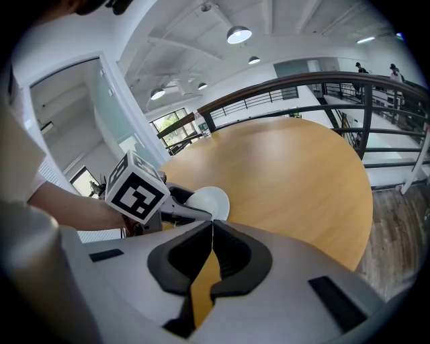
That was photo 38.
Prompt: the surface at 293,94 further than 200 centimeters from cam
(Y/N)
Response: Y

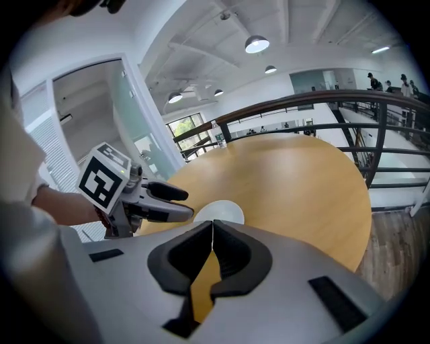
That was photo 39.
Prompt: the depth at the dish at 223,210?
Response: ~29.0 centimeters

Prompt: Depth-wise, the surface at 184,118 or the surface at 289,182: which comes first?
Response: the surface at 289,182

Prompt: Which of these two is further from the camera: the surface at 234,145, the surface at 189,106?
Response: the surface at 189,106

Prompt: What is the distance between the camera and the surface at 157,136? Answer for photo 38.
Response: ~119.4 centimeters

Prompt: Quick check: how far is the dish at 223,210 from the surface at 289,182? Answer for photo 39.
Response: ~22.4 centimeters

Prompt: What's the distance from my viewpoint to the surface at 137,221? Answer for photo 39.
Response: ~13.9 centimeters

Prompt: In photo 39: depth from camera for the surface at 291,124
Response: ~424.3 centimeters

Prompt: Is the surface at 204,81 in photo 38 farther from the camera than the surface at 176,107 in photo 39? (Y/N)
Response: Y

